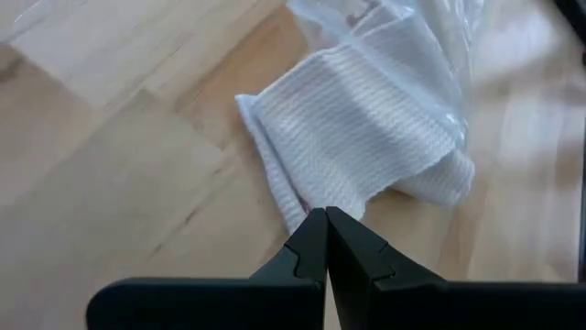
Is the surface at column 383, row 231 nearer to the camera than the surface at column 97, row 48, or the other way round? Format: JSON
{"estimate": "surface at column 97, row 48"}
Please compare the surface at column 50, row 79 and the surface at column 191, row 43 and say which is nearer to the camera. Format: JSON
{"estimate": "surface at column 50, row 79"}
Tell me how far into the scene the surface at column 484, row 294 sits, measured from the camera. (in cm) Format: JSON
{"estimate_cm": 3.4}
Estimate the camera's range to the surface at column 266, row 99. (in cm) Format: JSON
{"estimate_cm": 14.4}
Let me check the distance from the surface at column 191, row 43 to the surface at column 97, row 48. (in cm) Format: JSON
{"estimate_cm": 4.1}
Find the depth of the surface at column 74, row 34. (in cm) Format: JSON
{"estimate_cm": 12.4}
